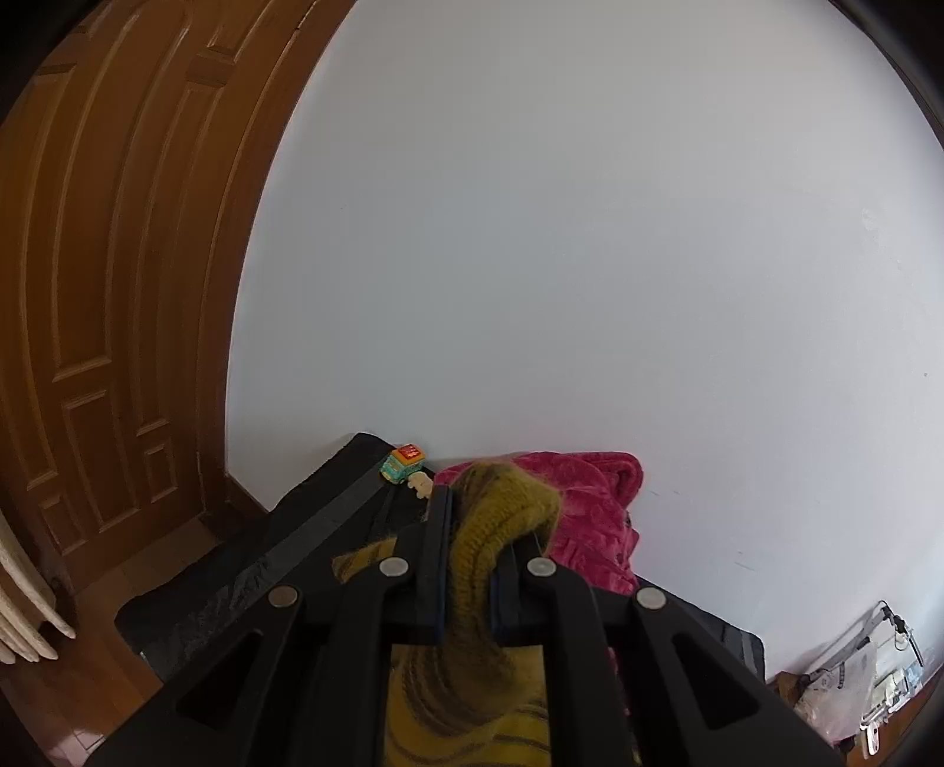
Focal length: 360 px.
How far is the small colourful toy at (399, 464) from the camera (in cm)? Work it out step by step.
Physical size ≈ 8.9 cm
Edges: (383, 476), (421, 449)
Apparent size = √((421 − 383)² + (476 − 449)²) = 47 px
Depth = focal length × physical size / apparent size = 360 × 8.9 / 47 = 68.2 cm
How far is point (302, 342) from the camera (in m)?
0.819
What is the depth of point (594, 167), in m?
0.491
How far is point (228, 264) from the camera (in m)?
0.793
